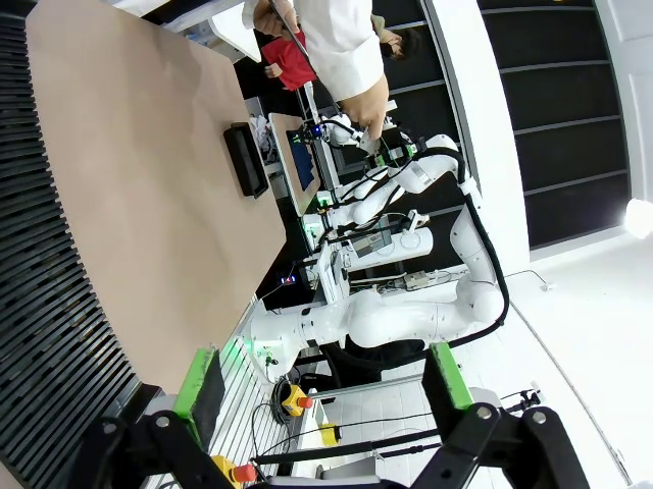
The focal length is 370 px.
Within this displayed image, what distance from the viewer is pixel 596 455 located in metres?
1.97

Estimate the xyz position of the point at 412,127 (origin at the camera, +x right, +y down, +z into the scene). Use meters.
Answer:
(1.138, -1.608, 4.599)

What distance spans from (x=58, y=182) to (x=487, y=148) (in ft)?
16.07

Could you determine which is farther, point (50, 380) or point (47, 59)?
point (47, 59)

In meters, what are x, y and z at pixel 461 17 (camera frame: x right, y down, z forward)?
(1.682, -2.886, 3.741)

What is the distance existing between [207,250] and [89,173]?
28.5 cm

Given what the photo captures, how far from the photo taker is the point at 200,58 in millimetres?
741

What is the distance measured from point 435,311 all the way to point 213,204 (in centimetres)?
61.7

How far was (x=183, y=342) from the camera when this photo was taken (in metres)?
0.48

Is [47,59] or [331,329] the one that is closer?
[47,59]

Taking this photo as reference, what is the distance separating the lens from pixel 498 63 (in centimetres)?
404.7

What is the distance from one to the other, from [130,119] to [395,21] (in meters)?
4.63

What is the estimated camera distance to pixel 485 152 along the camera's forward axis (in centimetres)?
442.8

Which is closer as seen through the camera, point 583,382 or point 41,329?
point 41,329

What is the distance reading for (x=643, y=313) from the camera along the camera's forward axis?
2984 millimetres

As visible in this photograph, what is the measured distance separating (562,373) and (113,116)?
12.418 ft

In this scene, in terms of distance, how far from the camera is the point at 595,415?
229.9 centimetres

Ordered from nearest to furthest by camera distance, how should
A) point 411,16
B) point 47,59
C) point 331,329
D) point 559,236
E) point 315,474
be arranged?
point 47,59 < point 331,329 < point 315,474 < point 411,16 < point 559,236

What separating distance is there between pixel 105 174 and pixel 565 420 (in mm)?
3435

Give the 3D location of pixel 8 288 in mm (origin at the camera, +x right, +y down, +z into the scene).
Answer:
(-242, 30, 206)

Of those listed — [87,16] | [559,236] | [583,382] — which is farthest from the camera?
[559,236]

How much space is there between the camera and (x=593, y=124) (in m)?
4.17

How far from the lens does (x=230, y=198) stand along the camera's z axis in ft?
2.55
